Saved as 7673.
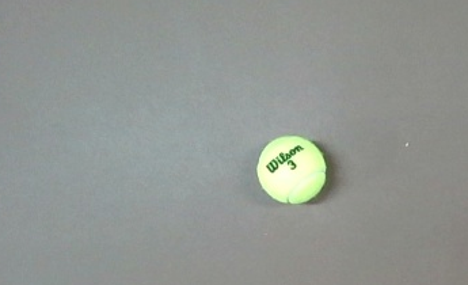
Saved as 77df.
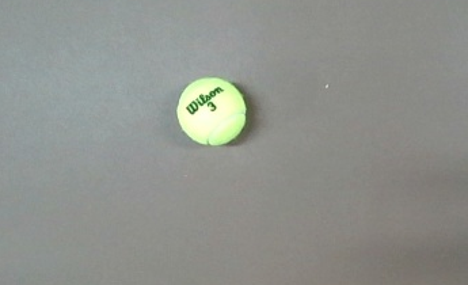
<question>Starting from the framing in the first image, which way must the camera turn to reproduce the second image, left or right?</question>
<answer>right</answer>
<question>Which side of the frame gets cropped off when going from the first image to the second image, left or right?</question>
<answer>left</answer>
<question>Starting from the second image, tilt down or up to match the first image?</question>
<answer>up</answer>
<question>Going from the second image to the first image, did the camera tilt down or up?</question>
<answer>up</answer>
